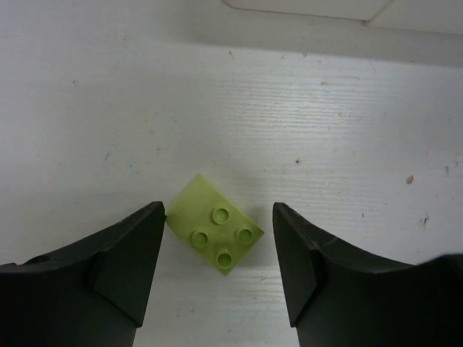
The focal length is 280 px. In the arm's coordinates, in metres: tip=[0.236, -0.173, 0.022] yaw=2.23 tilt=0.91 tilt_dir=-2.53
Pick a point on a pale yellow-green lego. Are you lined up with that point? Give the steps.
Pale yellow-green lego: pixel (215, 233)
Where the gripper would land, going straight down: (222, 208)
Offset right in the image ≈ -0.003 m
Offset up in the image ≈ -0.012 m
Image right, in the arm's axes = (cos(yaw), sin(yaw)) = (cos(2.23), sin(2.23)) = (-0.612, 0.790)
Image up, in the arm's axes = (-sin(yaw), cos(yaw)) = (-0.790, -0.612)
Move = offset right × image right + offset up × image up = -0.003 × (-0.612, 0.790) + (-0.012) × (-0.790, -0.612) = (0.011, 0.005) m
Target = tip + move = (0.236, -0.173) + (0.011, 0.005) = (0.247, -0.168) m
Distance to move = √(0.011² + 0.005²) = 0.012 m
Lined up (within 0.02 m)? 0.012 < 0.02, so yes
